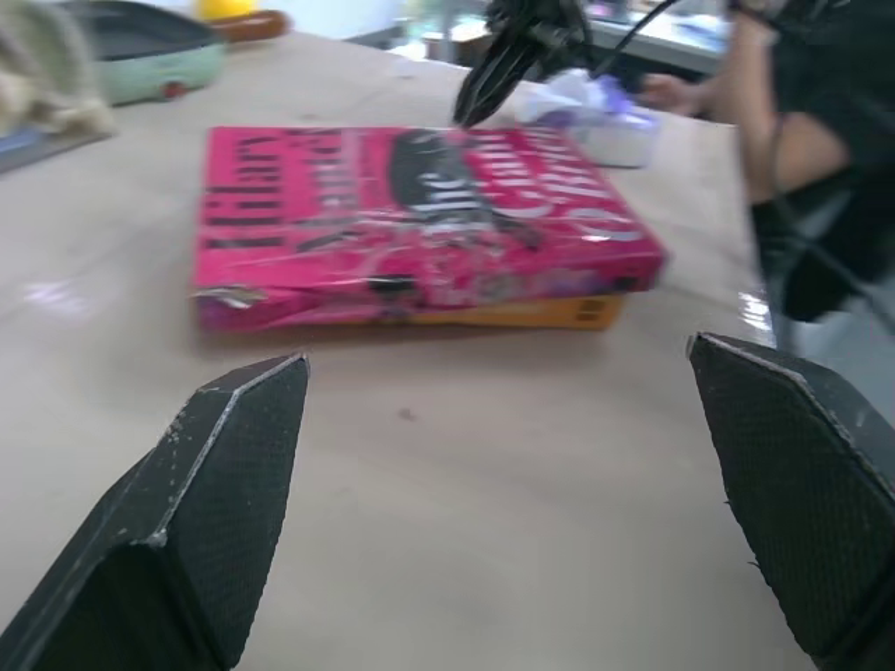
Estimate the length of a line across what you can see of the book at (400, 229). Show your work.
True size ~ 23.1 cm
Endpoints: (196, 229), (648, 229)
Size in pixels = 648 - 196 = 452 px
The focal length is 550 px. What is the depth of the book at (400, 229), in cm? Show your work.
Depth = focal length * true size / size in pixels = 550 * 23.1 / 452 = 28.1 cm
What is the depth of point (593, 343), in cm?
30.8
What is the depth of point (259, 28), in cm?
65.8
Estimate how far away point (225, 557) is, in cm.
6.6
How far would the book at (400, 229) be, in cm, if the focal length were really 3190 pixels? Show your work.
Depth = focal length * true size / size in pixels = 3190 * 23.1 / 452 = 163.0 cm
